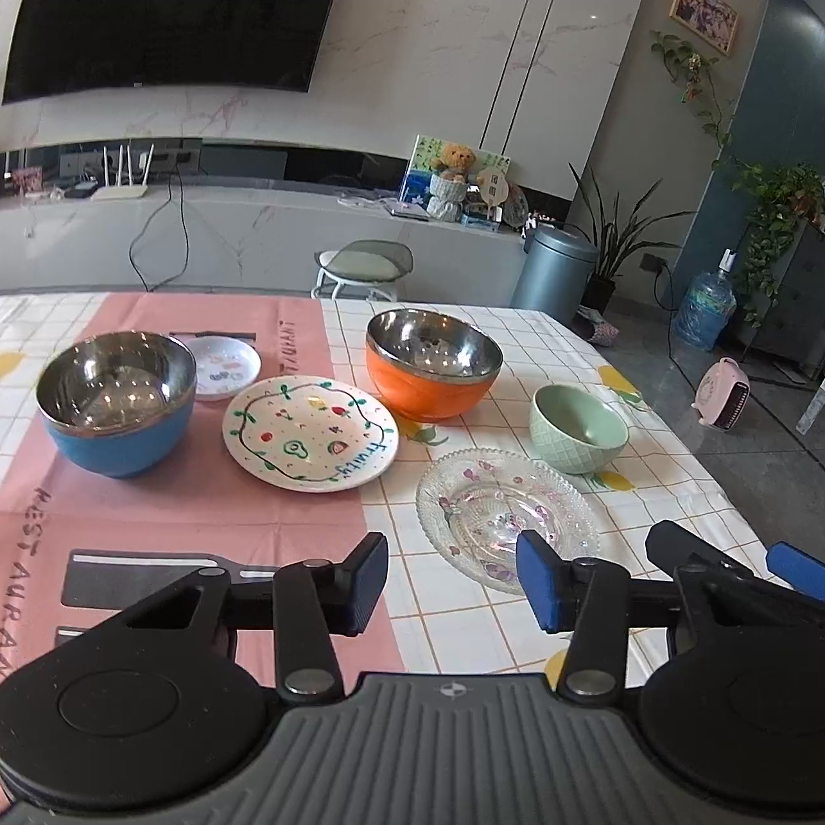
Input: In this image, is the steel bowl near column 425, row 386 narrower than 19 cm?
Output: Yes.
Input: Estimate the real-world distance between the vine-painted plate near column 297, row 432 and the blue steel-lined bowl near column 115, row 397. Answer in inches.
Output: 5.7
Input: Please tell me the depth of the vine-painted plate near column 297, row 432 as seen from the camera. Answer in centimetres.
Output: 36.0
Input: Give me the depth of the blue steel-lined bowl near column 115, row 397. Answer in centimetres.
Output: 28.0
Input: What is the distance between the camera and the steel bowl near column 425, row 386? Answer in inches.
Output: 14.5
